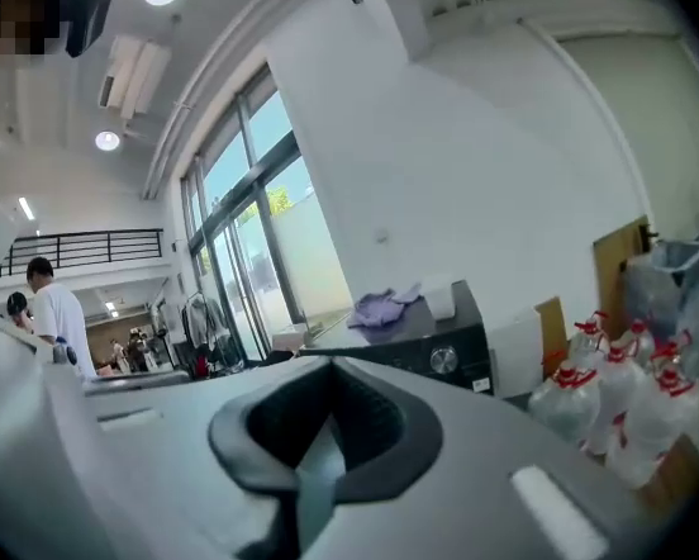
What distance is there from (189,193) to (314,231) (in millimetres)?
3650

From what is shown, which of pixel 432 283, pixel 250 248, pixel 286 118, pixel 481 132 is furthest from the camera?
pixel 250 248

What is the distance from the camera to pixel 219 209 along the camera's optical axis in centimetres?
239.2

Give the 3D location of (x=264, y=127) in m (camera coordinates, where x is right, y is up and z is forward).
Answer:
(-1.097, 2.002, 1.912)

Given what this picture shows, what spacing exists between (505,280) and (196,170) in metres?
4.81

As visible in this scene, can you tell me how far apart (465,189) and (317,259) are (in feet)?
4.58

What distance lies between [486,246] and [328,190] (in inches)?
45.45

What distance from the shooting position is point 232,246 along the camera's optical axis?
2460 mm

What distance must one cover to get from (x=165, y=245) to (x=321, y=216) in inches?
176.71

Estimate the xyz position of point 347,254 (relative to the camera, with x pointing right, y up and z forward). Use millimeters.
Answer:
(-13, 192, 1409)

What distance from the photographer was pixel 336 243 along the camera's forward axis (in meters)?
1.43

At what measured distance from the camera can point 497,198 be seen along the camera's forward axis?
923 millimetres

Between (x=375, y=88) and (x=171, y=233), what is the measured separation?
4586mm

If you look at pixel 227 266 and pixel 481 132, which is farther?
pixel 227 266

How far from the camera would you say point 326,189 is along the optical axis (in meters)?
1.38

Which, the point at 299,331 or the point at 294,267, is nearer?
the point at 299,331

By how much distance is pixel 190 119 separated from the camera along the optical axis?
2.01m

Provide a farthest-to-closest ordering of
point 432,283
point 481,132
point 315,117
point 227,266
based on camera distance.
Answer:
point 227,266, point 315,117, point 481,132, point 432,283

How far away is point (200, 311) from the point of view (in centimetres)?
255.8

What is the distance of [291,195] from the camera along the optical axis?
6.187ft

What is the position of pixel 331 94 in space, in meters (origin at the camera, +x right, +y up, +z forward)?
(-0.120, 1.535, 1.171)

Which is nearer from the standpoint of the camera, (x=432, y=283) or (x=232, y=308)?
(x=432, y=283)

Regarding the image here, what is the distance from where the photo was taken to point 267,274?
224.8 centimetres
